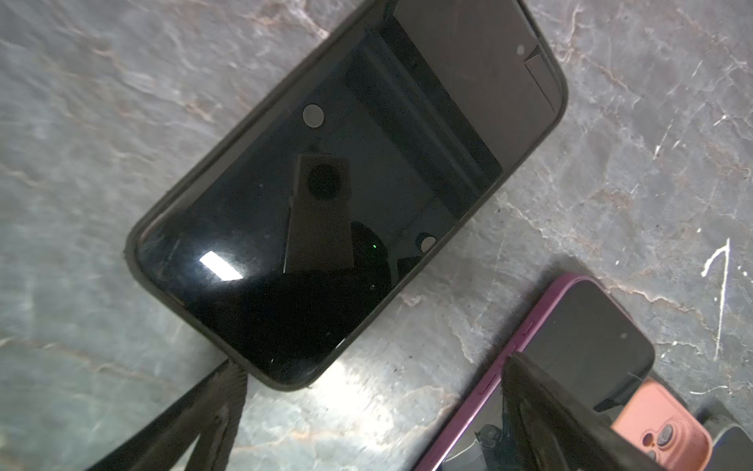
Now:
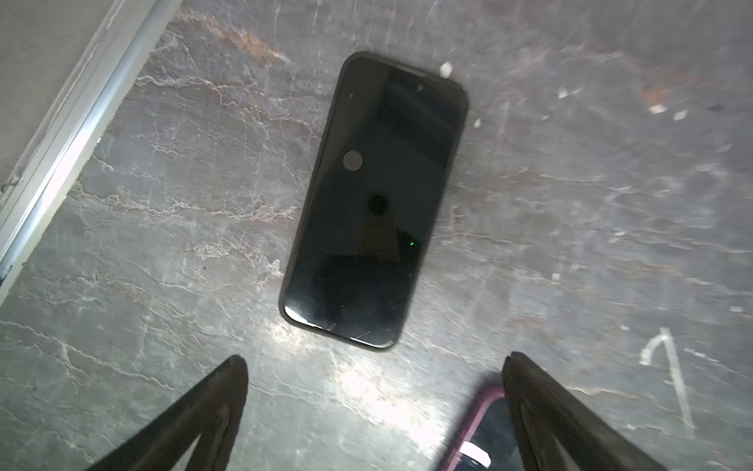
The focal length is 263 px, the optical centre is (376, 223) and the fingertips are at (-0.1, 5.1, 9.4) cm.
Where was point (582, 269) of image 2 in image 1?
[683, 148]
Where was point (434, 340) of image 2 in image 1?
[512, 198]
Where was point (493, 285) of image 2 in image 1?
[595, 140]
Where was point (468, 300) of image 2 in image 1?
[563, 152]
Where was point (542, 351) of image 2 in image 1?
[622, 240]
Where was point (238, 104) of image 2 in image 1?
out of view
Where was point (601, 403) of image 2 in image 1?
[657, 312]
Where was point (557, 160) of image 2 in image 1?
out of view
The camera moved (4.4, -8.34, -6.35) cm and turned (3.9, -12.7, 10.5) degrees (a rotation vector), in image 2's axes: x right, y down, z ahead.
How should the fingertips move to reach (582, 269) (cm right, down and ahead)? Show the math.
Match in image 1: (683, 148)
Lens distortion: small
Corrected for the turn = (683, 148) rotated by (-3.9, 12.7, -10.5) degrees = (830, 64)
Parallax in x = 830 - 582 = 248 px
Pixels from centre = 830 - 376 = 454 px
Depth = (focal length * move right - pixels from centre * move ahead) / parallax = (263 * 4.4 - 454 * (-6.35)) / 248 = (1157.2 - (-2882.9)) / 248 = 4040.1 / 248 = 16.3 cm
Right of the camera ≈ 12.8 cm
Down from the camera ≈ 2.6 cm
Offset = (right, down, depth) - fingertips = (12.8, 2.6, 16.3) - (-0.1, 5.1, 9.4) = (12.9, -2.5, 6.9) cm
Is that point where the fingertips would close? no
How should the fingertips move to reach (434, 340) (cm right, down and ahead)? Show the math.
Match in image 1: (512, 198)
Lens distortion: small
Corrected for the turn = (512, 198) rotated by (-3.9, 12.7, -10.5) degrees = (588, 180)
Parallax in y = 180 - 340 = -160 px
Pixels from centre = 180 - 223 = -43 px
Depth = (focal length * move down - pixels from centre * move ahead) / parallax = (263 * (-8.34) - (-43) * (-6.35)) / (-160) = (-2193.42 - 273.05) / (-160) = -2466.47 / (-160) = 15.4 cm
Right of the camera ≈ 3.4 cm
Down from the camera ≈ 6.4 cm
Offset = (right, down, depth) - fingertips = (3.4, 6.4, 15.4) - (-0.1, 5.1, 9.4) = (3.5, 1.3, 6.0) cm
Is that point where the fingertips would close? no
